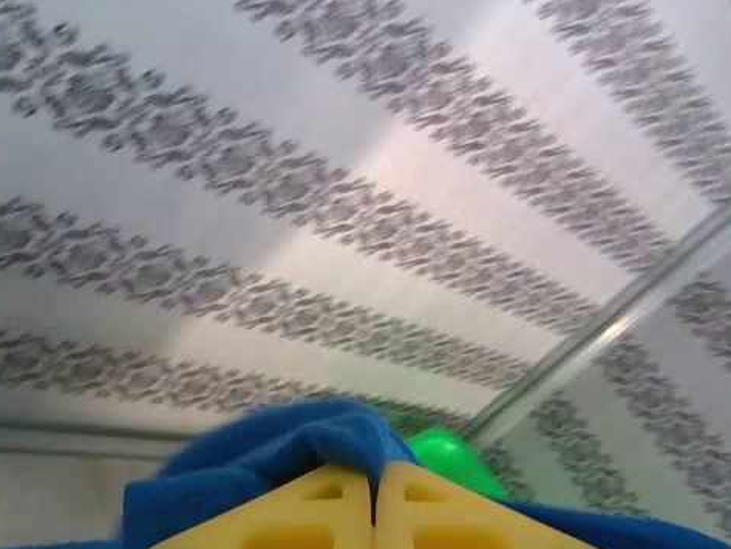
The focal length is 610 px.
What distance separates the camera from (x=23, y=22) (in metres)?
0.360

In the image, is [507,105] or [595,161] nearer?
[507,105]

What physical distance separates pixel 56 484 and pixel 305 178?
0.364 m

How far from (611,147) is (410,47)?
293mm

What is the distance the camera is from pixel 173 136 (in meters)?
0.450

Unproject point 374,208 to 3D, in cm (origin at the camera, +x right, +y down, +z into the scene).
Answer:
(0.9, -6.3, 58.1)

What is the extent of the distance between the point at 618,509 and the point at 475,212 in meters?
0.496

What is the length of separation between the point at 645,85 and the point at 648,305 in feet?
1.231

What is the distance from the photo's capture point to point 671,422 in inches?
32.14

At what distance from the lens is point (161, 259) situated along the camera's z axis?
0.526 m

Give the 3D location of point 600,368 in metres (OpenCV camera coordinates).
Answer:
(0.351, 0.140, 0.904)

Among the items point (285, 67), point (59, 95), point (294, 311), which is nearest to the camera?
point (59, 95)

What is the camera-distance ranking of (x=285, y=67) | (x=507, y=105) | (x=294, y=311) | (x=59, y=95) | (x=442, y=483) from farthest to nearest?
(x=294, y=311) > (x=507, y=105) > (x=285, y=67) > (x=59, y=95) > (x=442, y=483)

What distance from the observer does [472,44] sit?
49.3 centimetres

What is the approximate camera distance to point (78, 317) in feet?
1.752

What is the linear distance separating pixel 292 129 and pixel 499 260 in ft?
1.100

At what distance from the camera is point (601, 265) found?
813mm

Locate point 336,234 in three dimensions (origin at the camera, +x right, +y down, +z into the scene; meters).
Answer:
(-0.028, -0.039, 0.588)

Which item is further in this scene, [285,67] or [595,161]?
[595,161]

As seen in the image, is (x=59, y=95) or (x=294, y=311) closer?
(x=59, y=95)

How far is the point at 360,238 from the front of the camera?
604mm

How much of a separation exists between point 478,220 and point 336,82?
250 millimetres

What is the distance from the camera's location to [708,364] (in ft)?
2.629
